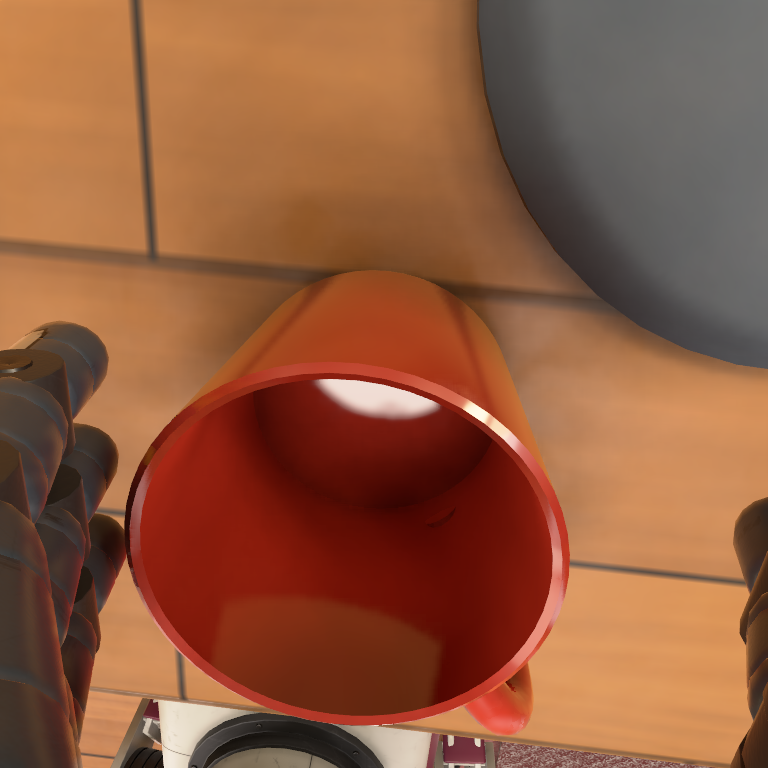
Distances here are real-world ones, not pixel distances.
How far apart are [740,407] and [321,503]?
0.425 ft

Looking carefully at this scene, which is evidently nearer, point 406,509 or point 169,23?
point 169,23

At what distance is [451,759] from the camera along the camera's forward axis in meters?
0.767

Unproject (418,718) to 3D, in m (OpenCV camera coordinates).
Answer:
(0.007, 0.070, 0.130)

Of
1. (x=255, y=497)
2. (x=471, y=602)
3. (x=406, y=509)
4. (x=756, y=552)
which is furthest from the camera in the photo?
(x=406, y=509)

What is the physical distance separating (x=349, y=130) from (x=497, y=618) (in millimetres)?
125

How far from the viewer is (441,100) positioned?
0.157 meters

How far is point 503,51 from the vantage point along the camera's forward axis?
5.54 inches

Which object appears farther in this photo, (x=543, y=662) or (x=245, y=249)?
(x=543, y=662)

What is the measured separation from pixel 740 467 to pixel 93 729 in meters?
1.657

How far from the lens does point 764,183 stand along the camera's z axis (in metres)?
0.141

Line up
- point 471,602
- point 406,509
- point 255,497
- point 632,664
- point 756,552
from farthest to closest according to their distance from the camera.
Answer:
point 632,664 > point 406,509 > point 255,497 > point 471,602 > point 756,552

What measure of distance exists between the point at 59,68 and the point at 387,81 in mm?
85

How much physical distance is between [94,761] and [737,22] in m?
1.830

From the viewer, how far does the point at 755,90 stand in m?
0.134

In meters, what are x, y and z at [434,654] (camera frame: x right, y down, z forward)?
(0.012, 0.062, 0.141)

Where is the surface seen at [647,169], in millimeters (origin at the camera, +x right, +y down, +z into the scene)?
(60, -49, 141)

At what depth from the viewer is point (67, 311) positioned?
7.36 inches

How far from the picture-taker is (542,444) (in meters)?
0.193

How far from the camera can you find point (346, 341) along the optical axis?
4.37 inches

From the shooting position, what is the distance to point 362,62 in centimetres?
15.5

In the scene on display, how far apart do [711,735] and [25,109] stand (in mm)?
311

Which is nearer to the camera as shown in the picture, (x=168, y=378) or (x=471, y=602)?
(x=471, y=602)
